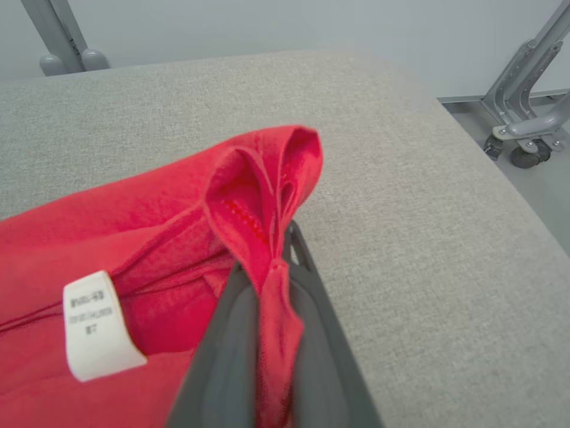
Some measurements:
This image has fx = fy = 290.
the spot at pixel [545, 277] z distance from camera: 18.9 cm
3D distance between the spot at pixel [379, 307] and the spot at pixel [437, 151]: 14.9 cm
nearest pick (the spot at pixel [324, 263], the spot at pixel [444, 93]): the spot at pixel [324, 263]
